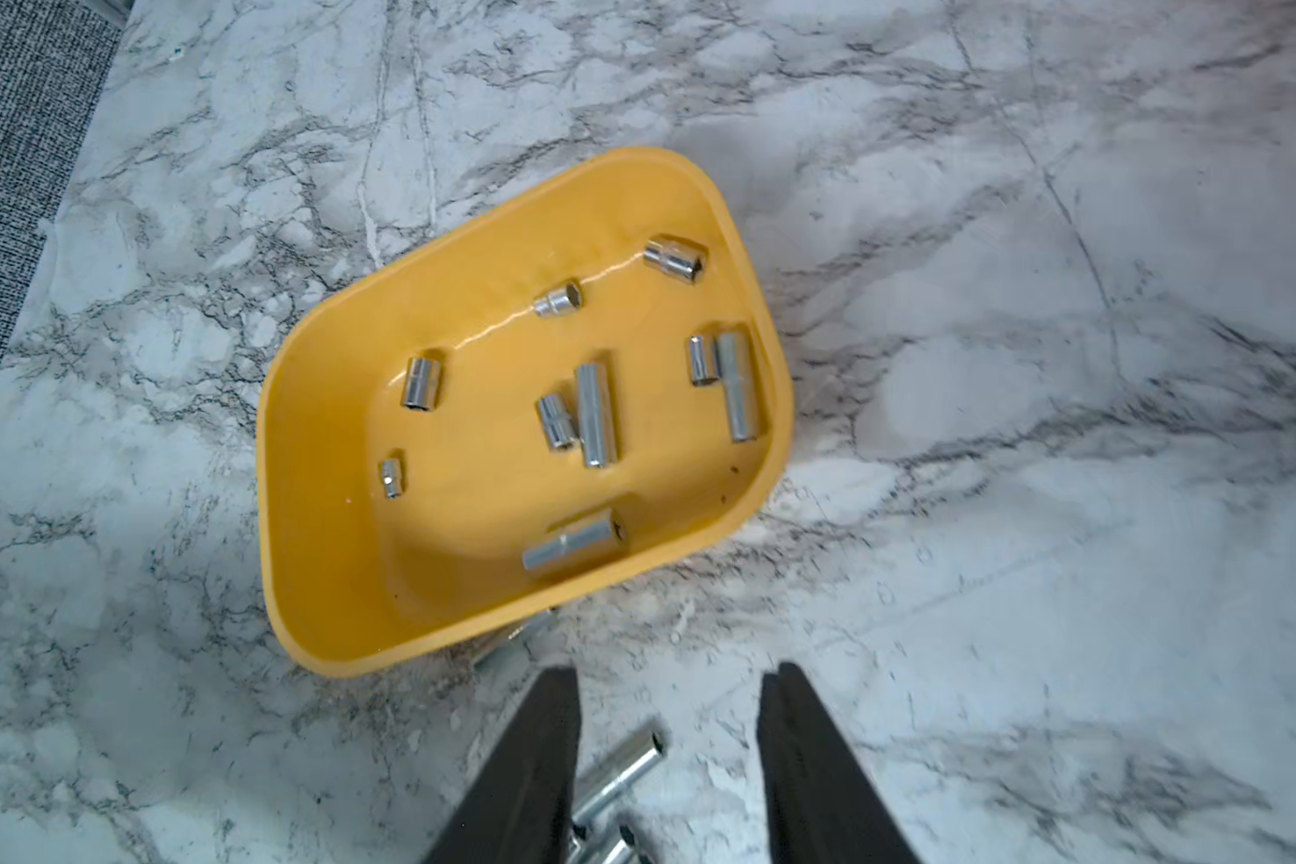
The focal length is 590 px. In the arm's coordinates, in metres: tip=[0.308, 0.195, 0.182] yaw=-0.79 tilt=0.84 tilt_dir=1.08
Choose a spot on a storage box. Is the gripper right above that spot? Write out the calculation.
Storage box: at (284, 496)
Where the gripper would land: (798, 635)
Offset right in the image ≈ -0.229 m
Offset up in the image ≈ 0.053 m
Image right, in the arm's axes = (cos(yaw), sin(yaw)) = (cos(-0.79), sin(-0.79)) = (0.704, -0.710)
Image up, in the arm's axes = (-sin(yaw), cos(yaw)) = (0.710, 0.704)
Move = offset right * image right + offset up * image up = -0.229 * (0.704, -0.710) + 0.053 * (0.710, 0.704) = (-0.124, 0.200) m
Target = tip + move = (0.308, 0.195) + (-0.124, 0.200) = (0.184, 0.395) m
Length of the move = sqrt((-0.124)^2 + 0.200^2) = 0.235 m
Lined up (within 0.02 m)? 0.235 >= 0.02, so no
